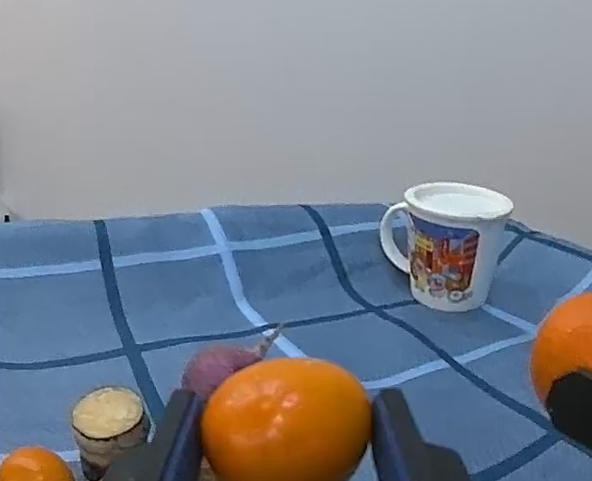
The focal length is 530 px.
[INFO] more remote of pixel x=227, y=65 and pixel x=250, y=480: Pixel x=227, y=65
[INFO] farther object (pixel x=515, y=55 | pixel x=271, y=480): Pixel x=515, y=55
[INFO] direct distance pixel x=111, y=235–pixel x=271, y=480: 379 mm
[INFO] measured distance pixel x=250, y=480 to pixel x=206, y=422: 16 mm
